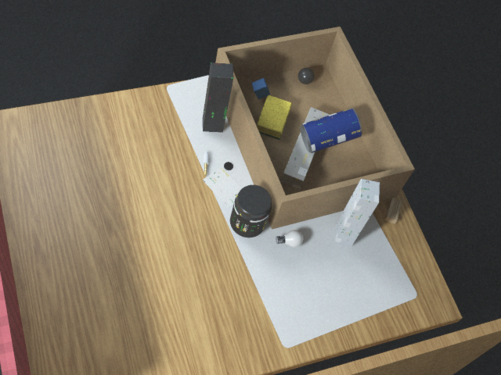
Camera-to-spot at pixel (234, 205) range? 1.42 m.
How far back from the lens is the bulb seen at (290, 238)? 1.46 m.
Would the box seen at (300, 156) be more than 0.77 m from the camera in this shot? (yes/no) Yes.
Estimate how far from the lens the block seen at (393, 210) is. 1.55 m.
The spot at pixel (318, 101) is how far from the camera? 1.68 m.
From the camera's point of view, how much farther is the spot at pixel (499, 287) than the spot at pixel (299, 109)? 0.77 m.
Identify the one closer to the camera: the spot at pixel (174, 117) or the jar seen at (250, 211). The jar seen at (250, 211).
